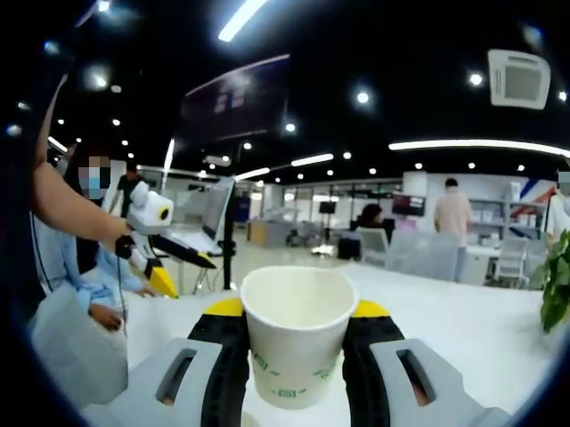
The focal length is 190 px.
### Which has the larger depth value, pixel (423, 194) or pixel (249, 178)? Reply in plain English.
Looking at pixel (423, 194) and pixel (249, 178), the one further back is pixel (249, 178).

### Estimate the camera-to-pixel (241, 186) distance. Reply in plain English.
Pixel (241, 186) lies at roughly 5.79 meters from the camera.

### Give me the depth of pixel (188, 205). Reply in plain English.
Pixel (188, 205) has a depth from the camera of 5.42 meters.

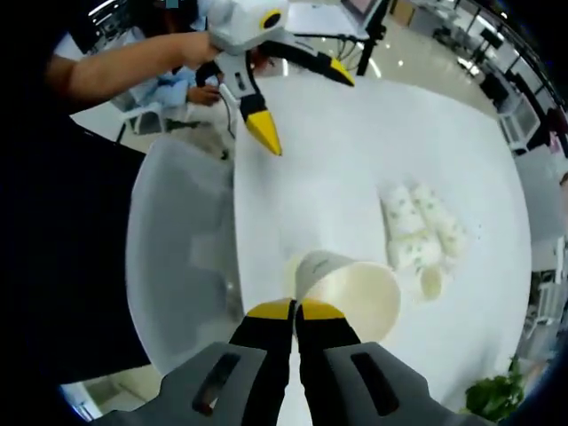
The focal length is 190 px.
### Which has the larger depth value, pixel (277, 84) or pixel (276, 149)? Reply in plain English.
Looking at pixel (277, 84) and pixel (276, 149), the one further back is pixel (277, 84).

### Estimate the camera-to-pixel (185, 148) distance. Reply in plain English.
Pixel (185, 148) lies at roughly 0.25 meters from the camera.

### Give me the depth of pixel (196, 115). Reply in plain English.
Pixel (196, 115) has a depth from the camera of 0.66 meters.

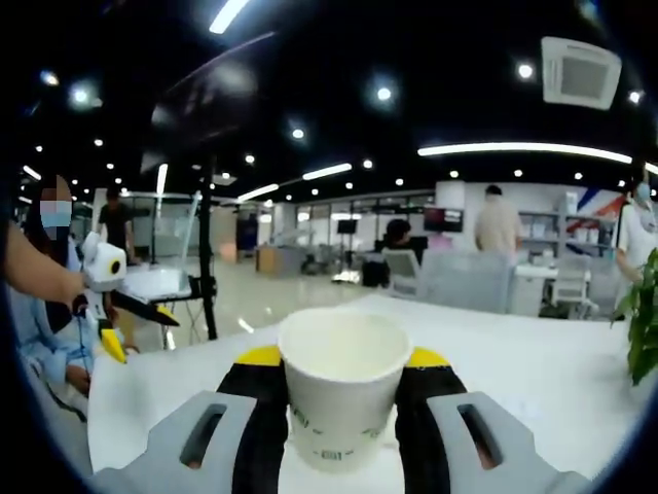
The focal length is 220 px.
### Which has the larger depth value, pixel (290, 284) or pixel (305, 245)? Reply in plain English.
Looking at pixel (290, 284) and pixel (305, 245), the one further back is pixel (305, 245).

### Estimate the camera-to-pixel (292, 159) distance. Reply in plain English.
Pixel (292, 159) lies at roughly 4.28 meters from the camera.

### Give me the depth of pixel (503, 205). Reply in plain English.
Pixel (503, 205) has a depth from the camera of 1.66 meters.

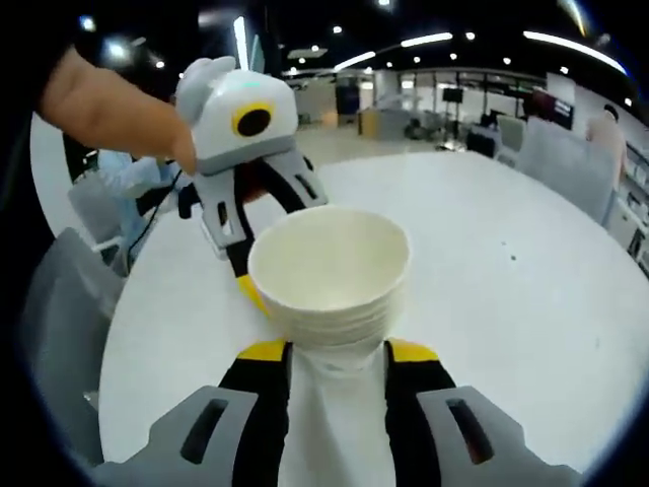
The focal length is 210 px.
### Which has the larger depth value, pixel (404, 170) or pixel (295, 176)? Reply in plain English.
Looking at pixel (404, 170) and pixel (295, 176), the one further back is pixel (404, 170).

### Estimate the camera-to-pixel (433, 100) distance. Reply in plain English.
Pixel (433, 100) lies at roughly 4.02 meters from the camera.

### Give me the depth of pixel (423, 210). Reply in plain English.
Pixel (423, 210) has a depth from the camera of 0.35 meters.

